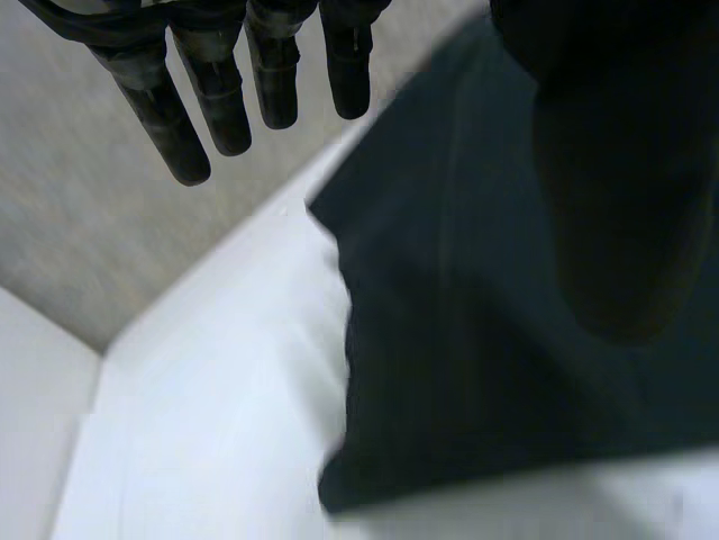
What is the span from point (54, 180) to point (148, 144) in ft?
0.39

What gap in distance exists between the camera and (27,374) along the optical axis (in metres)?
0.51

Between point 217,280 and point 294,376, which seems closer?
point 294,376

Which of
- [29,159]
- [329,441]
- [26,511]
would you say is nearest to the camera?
[329,441]

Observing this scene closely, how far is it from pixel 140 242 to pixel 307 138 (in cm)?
27.5

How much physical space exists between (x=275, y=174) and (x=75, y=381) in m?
0.38

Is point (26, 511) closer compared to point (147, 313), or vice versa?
point (26, 511)

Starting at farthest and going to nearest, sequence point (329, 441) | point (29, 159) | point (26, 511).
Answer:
point (29, 159) > point (26, 511) > point (329, 441)

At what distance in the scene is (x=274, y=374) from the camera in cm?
31.2

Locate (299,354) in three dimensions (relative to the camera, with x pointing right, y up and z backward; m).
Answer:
(-0.043, -0.057, -0.311)

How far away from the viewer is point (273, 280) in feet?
1.39

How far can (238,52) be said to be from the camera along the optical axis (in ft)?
1.90

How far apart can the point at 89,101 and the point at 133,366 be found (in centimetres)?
32.4

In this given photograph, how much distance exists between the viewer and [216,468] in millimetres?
282

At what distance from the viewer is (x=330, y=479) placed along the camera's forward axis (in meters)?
0.23

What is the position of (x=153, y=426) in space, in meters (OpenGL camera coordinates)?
(-0.174, -0.129, -0.369)

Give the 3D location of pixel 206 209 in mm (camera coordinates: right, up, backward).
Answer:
(-218, 90, -623)

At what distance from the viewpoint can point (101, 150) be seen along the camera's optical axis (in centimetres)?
55.1

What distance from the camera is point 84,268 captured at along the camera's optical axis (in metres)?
0.58

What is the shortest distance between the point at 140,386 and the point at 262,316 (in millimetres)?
170

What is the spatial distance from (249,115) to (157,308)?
0.29 m

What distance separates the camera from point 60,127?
52.8 centimetres

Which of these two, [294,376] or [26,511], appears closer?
[294,376]
